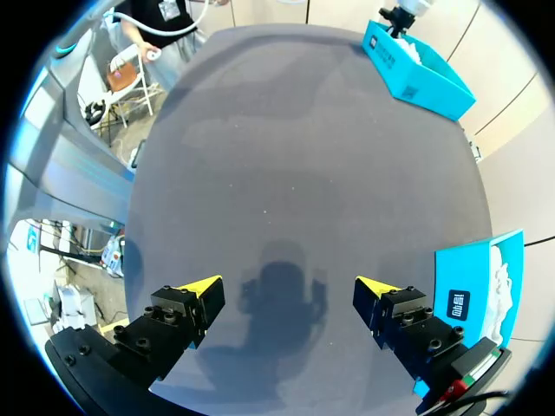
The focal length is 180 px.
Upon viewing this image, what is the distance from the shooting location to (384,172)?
1.021ft

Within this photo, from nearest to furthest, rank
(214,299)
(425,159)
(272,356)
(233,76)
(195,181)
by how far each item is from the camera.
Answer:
(214,299) → (272,356) → (195,181) → (425,159) → (233,76)

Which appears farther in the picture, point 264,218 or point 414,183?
point 414,183

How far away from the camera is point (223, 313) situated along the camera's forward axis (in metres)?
0.248

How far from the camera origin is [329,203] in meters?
0.294

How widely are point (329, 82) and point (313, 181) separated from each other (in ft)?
0.961

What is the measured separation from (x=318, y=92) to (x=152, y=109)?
2.008 meters

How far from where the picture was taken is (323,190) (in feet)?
0.981

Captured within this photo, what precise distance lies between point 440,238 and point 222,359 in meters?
0.483

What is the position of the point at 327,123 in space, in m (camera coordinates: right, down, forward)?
(0.077, -0.183, 0.333)

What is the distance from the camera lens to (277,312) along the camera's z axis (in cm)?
25.2

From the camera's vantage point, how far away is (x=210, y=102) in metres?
0.345

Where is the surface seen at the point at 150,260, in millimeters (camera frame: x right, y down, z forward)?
(-260, 88, 261)

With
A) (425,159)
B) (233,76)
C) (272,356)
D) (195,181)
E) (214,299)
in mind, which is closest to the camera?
(214,299)

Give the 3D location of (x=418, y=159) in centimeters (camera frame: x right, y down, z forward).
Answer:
(29.2, -12.3, 32.3)

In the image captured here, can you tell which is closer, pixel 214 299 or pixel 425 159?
pixel 214 299

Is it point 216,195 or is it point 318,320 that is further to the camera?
point 216,195

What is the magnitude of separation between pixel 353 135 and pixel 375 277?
272mm

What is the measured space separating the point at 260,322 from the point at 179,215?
228 mm

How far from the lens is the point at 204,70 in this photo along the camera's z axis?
1.263 feet

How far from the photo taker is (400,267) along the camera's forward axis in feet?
0.887

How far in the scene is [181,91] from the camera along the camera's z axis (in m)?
0.361

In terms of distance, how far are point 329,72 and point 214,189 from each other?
0.429 meters
